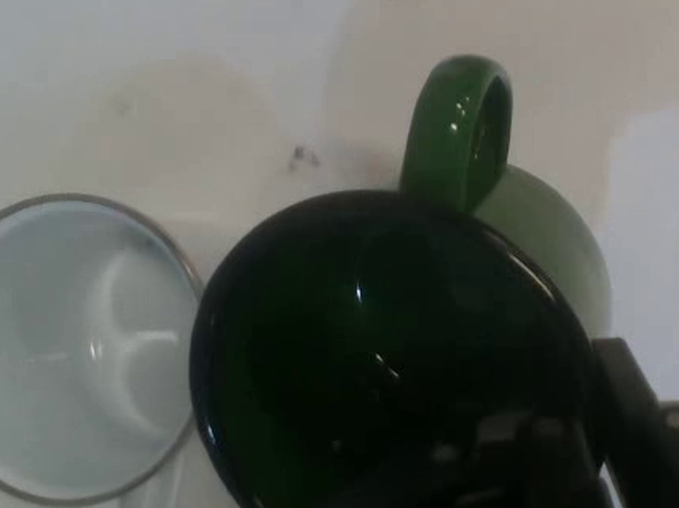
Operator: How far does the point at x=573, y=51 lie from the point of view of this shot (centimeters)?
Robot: The point at x=573, y=51 appears at a camera distance of 31.3 cm.
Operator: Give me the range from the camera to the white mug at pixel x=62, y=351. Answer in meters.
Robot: The white mug at pixel x=62, y=351 has a depth from the camera of 0.347 m.
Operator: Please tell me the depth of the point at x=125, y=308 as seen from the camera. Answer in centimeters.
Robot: Looking through the camera, the point at x=125, y=308 is about 35.1 cm away.
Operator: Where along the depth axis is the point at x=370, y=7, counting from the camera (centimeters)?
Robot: Relative to the camera, the point at x=370, y=7 sits at a depth of 33.1 cm.
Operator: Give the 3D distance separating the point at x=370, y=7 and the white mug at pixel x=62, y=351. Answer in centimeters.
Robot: From the point at x=370, y=7 to the white mug at pixel x=62, y=351 it is 16.1 cm.
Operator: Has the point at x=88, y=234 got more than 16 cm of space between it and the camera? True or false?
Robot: true
